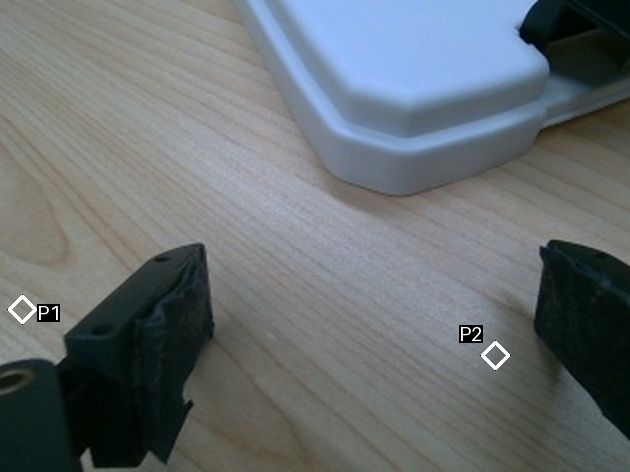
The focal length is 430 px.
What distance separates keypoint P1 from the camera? 0.109 metres
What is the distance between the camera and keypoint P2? 0.099 metres
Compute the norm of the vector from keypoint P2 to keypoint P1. 0.116 metres
